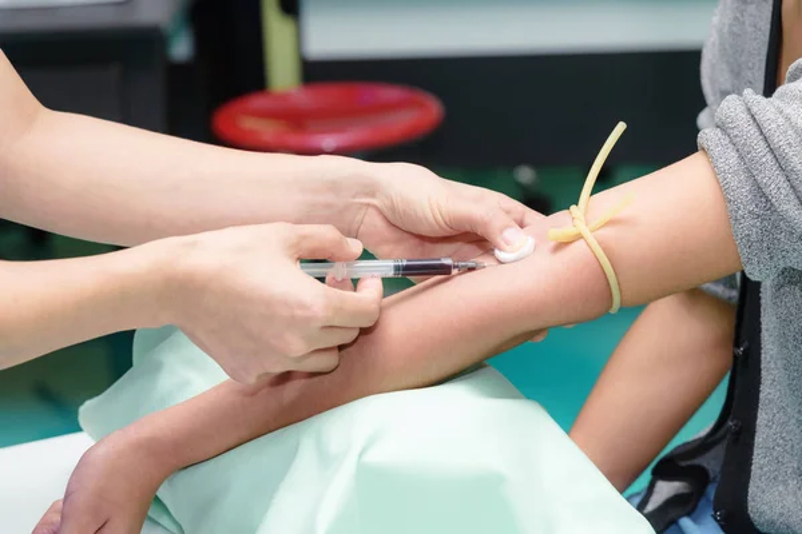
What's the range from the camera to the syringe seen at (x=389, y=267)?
854 millimetres.
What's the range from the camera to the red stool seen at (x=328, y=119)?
1835 millimetres.
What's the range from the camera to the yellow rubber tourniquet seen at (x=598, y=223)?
824 millimetres.
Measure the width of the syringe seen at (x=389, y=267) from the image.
10 millimetres.
